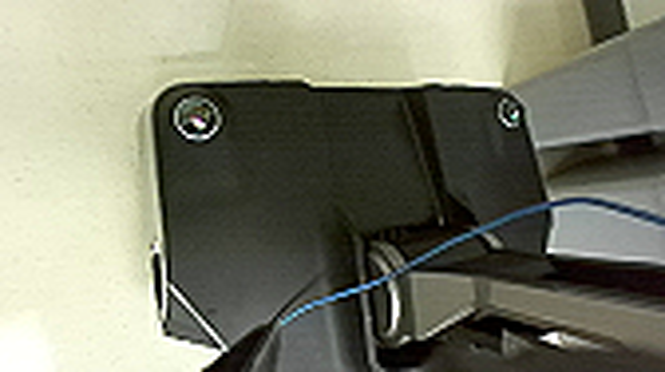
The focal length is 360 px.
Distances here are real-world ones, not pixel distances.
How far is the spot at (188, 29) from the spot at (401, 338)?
Best guess: 0.685 meters.
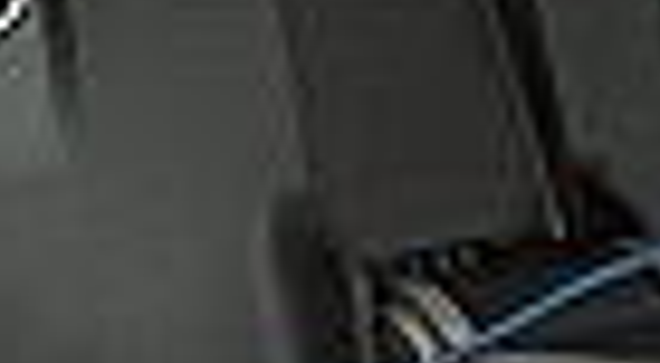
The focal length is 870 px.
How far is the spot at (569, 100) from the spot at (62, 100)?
Best guess: 0.326 meters.
